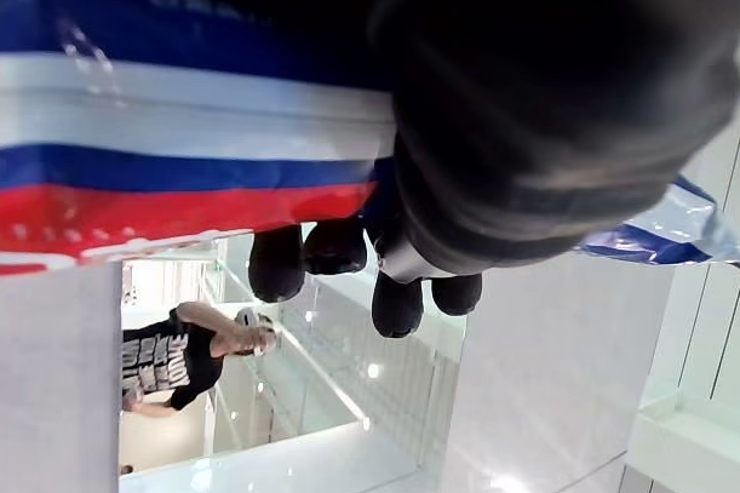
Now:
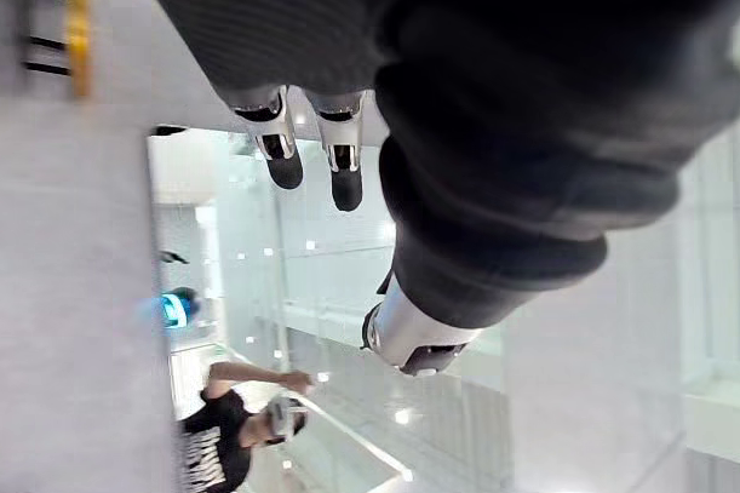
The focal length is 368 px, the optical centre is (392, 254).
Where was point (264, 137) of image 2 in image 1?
moved
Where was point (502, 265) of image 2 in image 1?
moved
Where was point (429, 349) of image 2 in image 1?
moved
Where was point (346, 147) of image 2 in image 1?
moved
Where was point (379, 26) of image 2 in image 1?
on the gripper
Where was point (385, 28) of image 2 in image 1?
on the gripper
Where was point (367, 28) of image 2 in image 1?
on the gripper
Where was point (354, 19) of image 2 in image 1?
on the gripper
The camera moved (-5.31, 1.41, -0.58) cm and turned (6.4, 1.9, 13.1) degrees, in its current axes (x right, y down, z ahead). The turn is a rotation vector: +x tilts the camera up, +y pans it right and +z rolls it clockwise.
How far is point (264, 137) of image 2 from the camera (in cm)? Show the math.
Match in image 1: it moved, so can't triangulate
Depth ~ 16.9 cm
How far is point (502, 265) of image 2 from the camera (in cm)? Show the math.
Match in image 1: it moved, so can't triangulate
Depth ~ 10.8 cm
